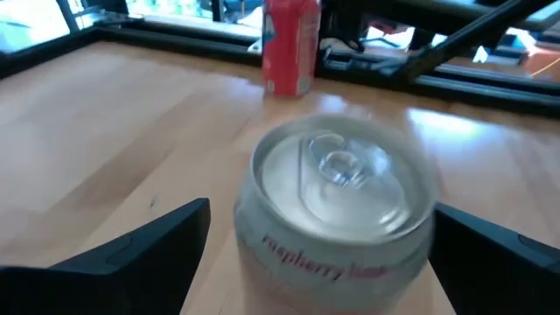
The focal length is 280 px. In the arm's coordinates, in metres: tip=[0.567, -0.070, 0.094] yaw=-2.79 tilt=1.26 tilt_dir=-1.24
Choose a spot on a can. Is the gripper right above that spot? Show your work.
Can: pixel (292, 16)
Where the gripper would land: (308, 210)
Offset right in the image ~ -0.002 m
Offset up in the image ~ 0.241 m
Image right, in the arm's axes = (cos(yaw), sin(yaw)) = (cos(-2.79), sin(-2.79)) = (-0.939, -0.344)
Image up, in the arm's axes = (-sin(yaw), cos(yaw)) = (0.344, -0.939)
Move = offset right * image right + offset up * image up = -0.002 * (-0.939, -0.344) + 0.241 * (0.344, -0.939) = (0.085, -0.226) m
Target = tip + move = (0.567, -0.070) + (0.085, -0.226) = (0.652, -0.296) m
Distance to move = sqrt(0.085**2 + (-0.226)**2) = 0.241 m
Lined up (within 0.02 m)? 0.241 >= 0.02, so no
